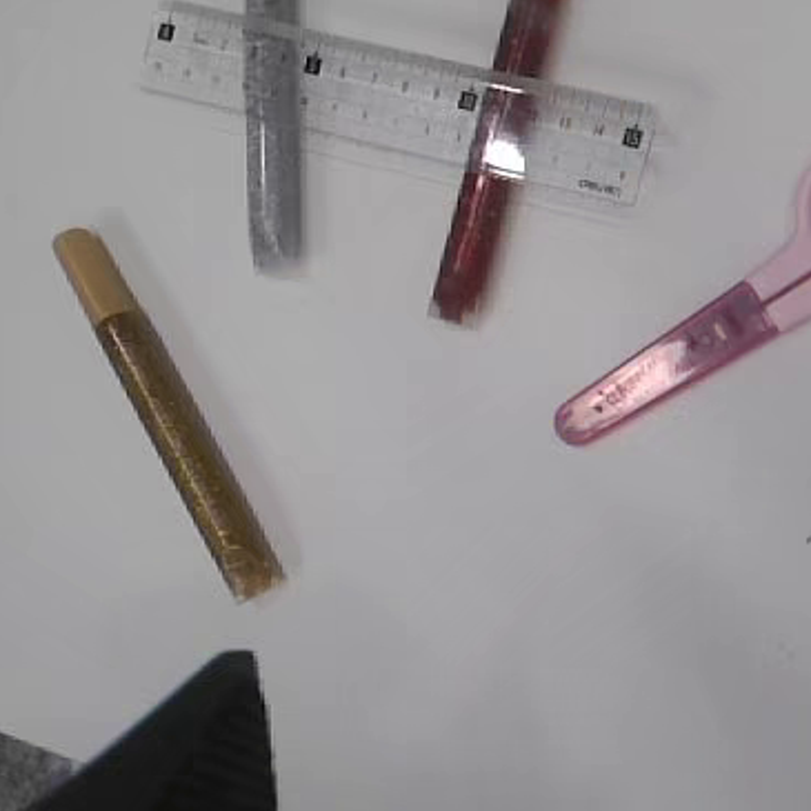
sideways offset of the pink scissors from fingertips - right 0.08 metres
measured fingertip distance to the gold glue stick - 0.25 metres
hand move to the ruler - left 0.05 metres, then up 0.03 metres, then forward 0.24 metres
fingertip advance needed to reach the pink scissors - 0.20 metres
